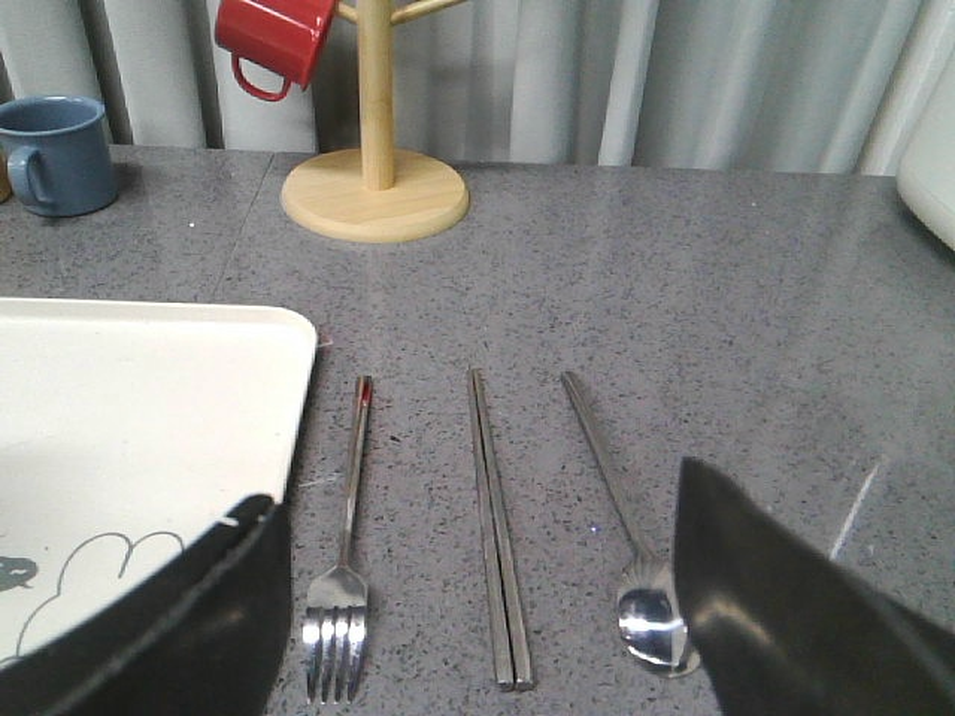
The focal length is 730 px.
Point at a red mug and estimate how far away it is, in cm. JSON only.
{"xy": [272, 38], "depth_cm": 50.3}
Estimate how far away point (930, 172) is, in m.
0.57
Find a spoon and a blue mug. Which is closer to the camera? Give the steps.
Spoon: pixel (622, 515), depth ≈ 35.1 cm
Blue mug: pixel (61, 151), depth ≈ 51.8 cm
Comparison: 35.1 < 51.8
Closer: spoon
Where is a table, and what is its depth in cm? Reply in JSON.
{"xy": [670, 284], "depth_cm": 52.2}
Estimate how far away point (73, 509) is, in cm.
33.5
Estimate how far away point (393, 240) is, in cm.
54.5
